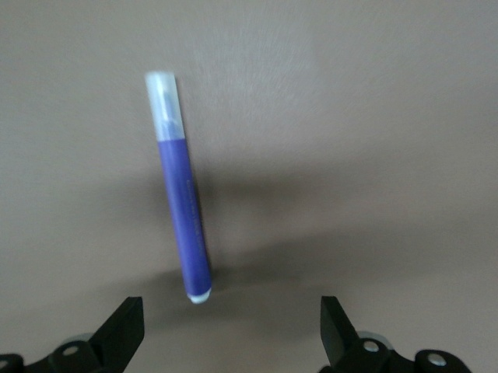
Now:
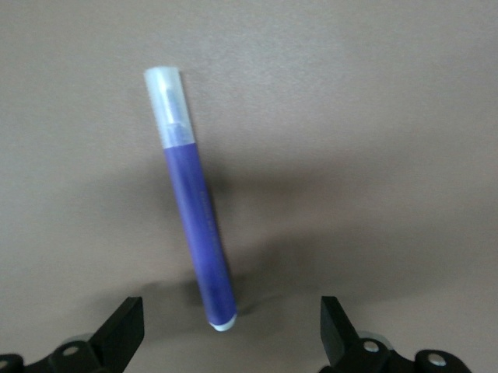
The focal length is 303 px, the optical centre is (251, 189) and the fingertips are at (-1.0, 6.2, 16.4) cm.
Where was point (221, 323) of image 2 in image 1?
[197, 294]
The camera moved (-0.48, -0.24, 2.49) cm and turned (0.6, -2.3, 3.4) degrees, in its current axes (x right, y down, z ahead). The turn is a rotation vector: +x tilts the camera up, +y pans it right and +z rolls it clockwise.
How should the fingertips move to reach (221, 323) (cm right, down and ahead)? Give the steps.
Match in image 1: (197, 294)
Lens distortion: small
Corrected for the turn = (197, 294) rotated by (-0.6, 2.3, -3.4) degrees = (216, 300)
Shift in y = 300 − 323 = -23 px
Pixels from centre = 300 − 189 = 111 px
Depth = (focal length × move down − pixels from centre × move ahead) ÷ shift = (303 × (-0.24) − 111 × 2.49) ÷ (-23) = (-72.72 − 276.39) ÷ (-23) = -349.11 ÷ (-23) = 15.2 cm
Right of the camera = (x − centre x) × depth ÷ focal length = (221 − 251) × 15.2 ÷ 303 = -1.5 cm
Down from the camera = (y − centre y) × depth ÷ focal length = (323 − 189) × 15.2 ÷ 303 = 6.7 cm
Offset = (right, down, depth) − fingertips = (-1.5, 6.7, 15.2) − (-1.0, 6.2, 16.4) = (-0.5, 0.5, -1.2) cm
Would the fingertips close on that exact spot? yes
